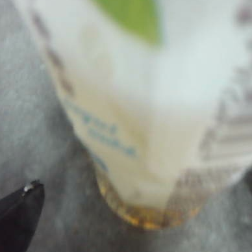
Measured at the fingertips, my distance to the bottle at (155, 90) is 3.1 inches.
